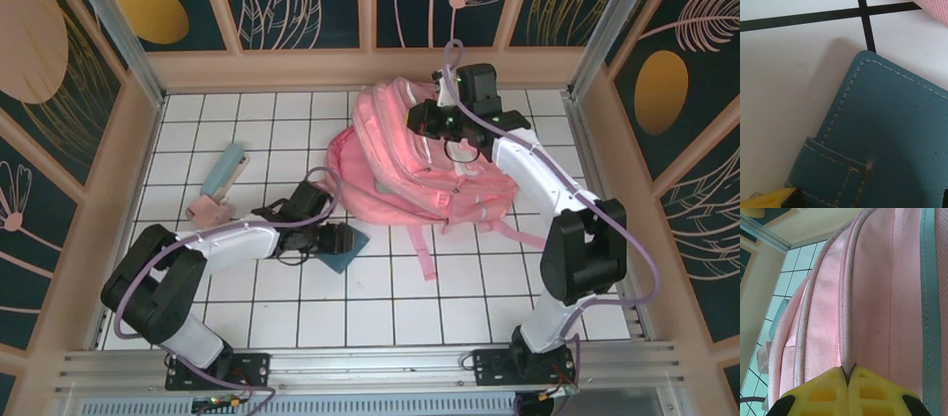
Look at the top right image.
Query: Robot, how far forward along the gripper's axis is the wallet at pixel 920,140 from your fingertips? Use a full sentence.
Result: The remaining forward travel before the fingers are even with the wallet at pixel 920,140 is 20 mm.
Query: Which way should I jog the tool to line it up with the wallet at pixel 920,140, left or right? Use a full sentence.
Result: To reach the wallet at pixel 920,140, the hand has to go right.
